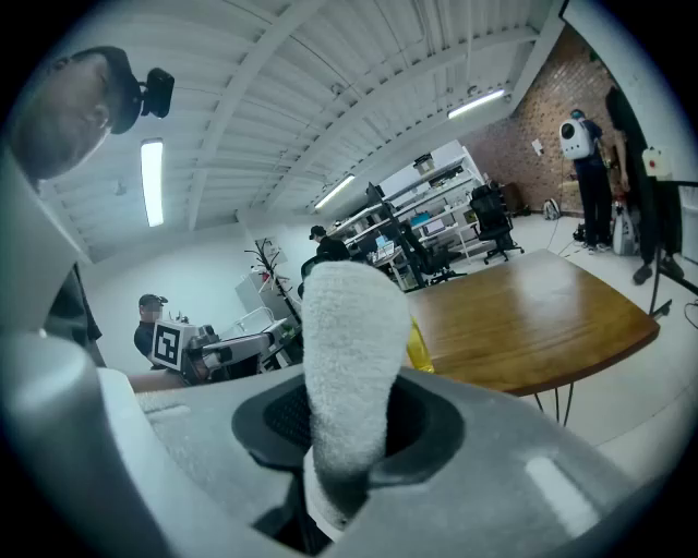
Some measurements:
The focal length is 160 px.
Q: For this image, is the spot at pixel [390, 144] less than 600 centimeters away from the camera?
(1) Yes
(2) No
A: 1
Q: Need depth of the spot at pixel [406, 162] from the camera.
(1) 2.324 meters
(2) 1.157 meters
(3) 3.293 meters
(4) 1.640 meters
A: 3
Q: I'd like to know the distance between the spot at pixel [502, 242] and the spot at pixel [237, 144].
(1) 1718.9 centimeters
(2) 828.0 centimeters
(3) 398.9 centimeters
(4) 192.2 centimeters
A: 3
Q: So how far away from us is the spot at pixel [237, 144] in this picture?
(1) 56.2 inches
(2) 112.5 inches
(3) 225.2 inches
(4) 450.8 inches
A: 1
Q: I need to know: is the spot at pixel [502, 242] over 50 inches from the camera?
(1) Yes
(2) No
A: 1
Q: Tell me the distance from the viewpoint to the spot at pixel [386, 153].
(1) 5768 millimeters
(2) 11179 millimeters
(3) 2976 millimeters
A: 3
